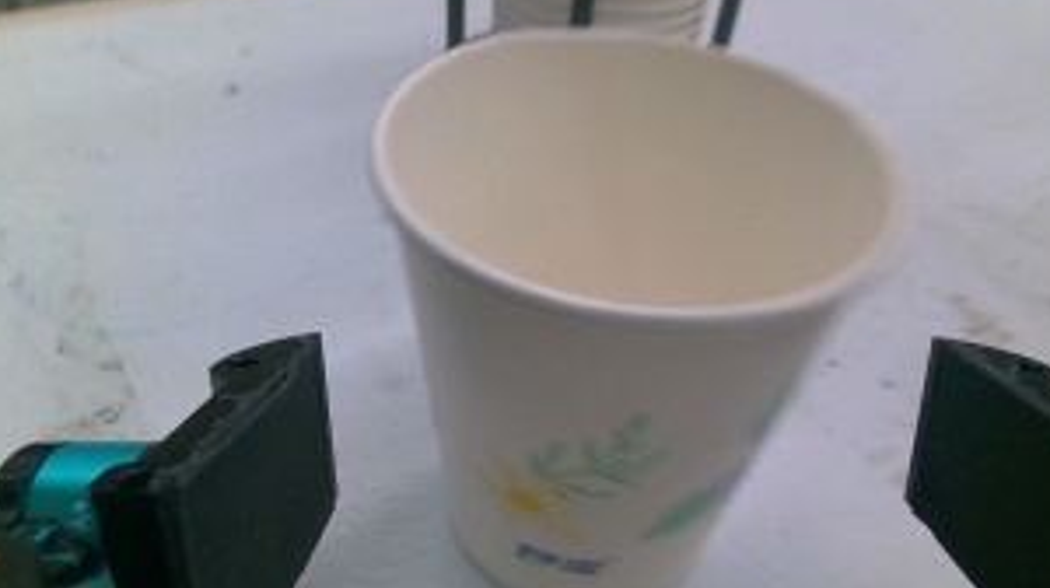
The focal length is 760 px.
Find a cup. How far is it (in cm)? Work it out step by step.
Pixel: (638, 194)
Opposite edges: (449, 477), (721, 53)
Apparent size = √((721 − 449)² + (477 − 53)²) = 504 px
Actual size ≈ 8.2 cm
Depth = focal length × actual size ÷ apparent size = 760 × 8.2 ÷ 504 = 12.4 cm
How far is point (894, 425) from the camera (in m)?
0.181
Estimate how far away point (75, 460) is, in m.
0.077
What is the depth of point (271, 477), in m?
0.084
